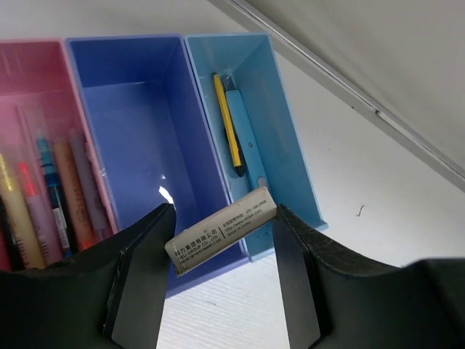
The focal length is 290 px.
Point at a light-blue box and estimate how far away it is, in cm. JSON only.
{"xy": [287, 138], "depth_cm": 24.0}
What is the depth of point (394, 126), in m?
0.406
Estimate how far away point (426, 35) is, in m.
0.286
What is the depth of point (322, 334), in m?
0.072
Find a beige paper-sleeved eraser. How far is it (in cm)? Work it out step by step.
Position in the image: (221, 230)
Edge pixels: (171, 260), (272, 200)
Size in pixels = √((272 - 171)² + (260 - 200)²) = 117 px
Physical size ≈ 5.3 cm
Distance from the camera = focal length · physical size / size in pixels = 290 · 5.3 / 117 = 13.1 cm
